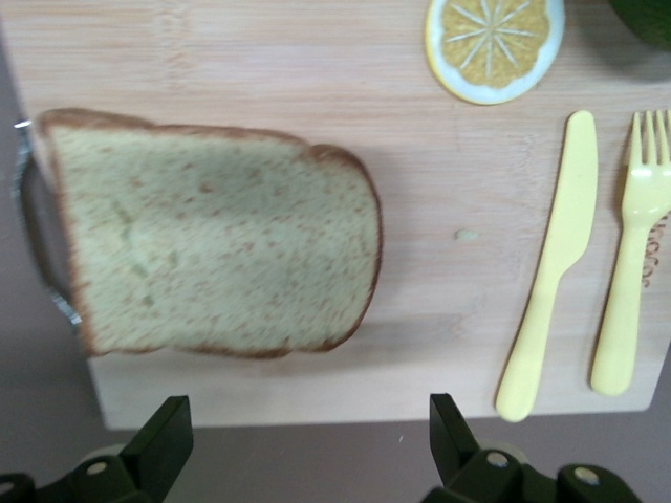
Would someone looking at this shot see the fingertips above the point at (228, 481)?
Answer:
Yes.
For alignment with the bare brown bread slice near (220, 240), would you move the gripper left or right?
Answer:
Left, that's it.
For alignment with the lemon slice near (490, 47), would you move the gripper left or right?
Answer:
Right, that's it.
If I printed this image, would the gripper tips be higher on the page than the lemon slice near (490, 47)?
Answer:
No.
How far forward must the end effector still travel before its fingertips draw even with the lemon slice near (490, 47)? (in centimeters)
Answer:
2.5 centimeters.
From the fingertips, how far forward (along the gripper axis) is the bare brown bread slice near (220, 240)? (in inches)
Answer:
1.7 inches forward.
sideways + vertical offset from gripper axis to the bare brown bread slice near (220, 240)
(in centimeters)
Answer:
You'd move 4.6 centimeters left and 6.1 centimeters up.
